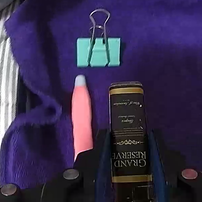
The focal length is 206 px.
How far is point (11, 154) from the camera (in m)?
0.117
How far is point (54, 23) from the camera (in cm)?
20.2
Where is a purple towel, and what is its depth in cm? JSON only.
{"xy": [183, 58], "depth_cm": 22.4}
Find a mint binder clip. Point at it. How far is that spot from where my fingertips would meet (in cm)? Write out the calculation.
Where the fingertips would meet: at (127, 135), depth ≈ 13.1 cm
Mint binder clip: at (98, 50), depth ≈ 19.3 cm
Forward = object depth − fingertip depth = 19.3 − 13.1 = 6.2 cm
Right of the fingertips ≈ -2.8 cm
Down from the fingertips ≈ -6.5 cm
Straight-line distance = √(forward² + right² + down²) = √(6.2² + (-2.8)² + (-6.5)²) = 9.4 cm
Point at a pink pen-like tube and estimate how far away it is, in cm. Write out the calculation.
Pixel: (82, 111)
Edges: (71, 117), (92, 116)
Span in the image = √((92 − 71)² + (117 − 116)²) = 21 px
Physical span ≈ 1.7 cm
Depth = focal length × physical span ÷ span in the image = 206 × 1.7 ÷ 21 = 16.7 cm
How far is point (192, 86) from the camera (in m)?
0.207
